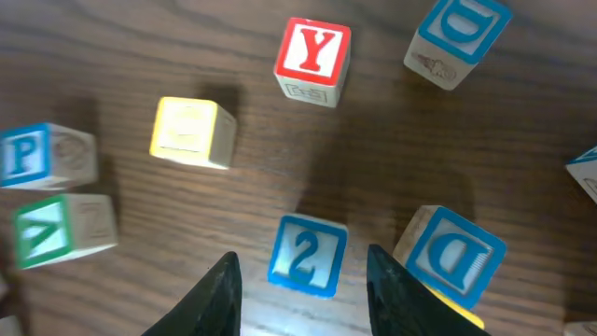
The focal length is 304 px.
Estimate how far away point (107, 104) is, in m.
0.187
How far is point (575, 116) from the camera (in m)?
0.147
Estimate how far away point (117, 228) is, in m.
0.174
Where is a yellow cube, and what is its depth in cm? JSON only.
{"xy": [191, 132], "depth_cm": 14.2}
